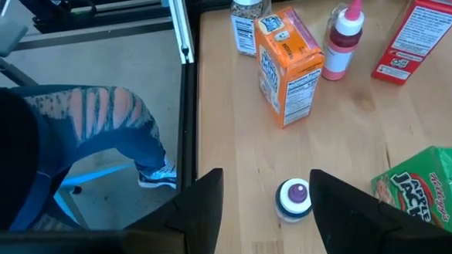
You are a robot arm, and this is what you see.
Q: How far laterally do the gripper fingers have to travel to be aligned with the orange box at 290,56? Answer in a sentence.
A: The lateral offset of the orange box at 290,56 from the gripper fingertips is 1 inch right.
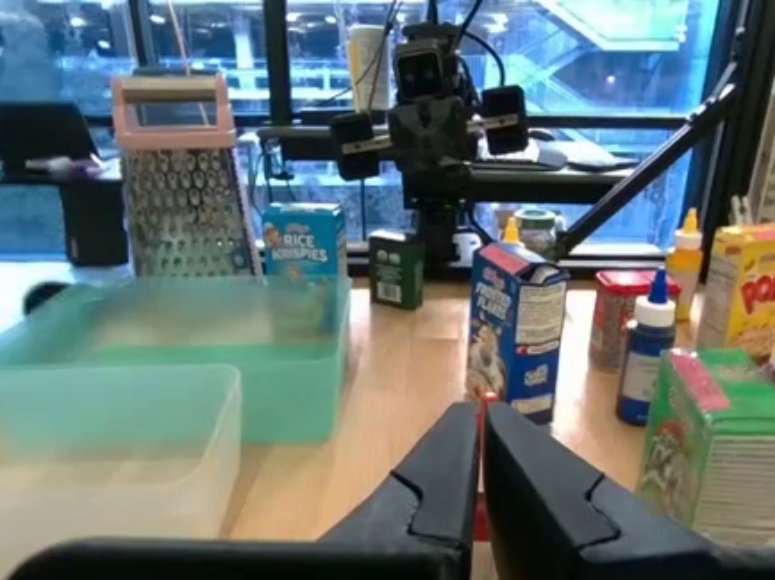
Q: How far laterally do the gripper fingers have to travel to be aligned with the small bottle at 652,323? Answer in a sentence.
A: The lateral offset of the small bottle at 652,323 from the gripper fingertips is 6 inches right.
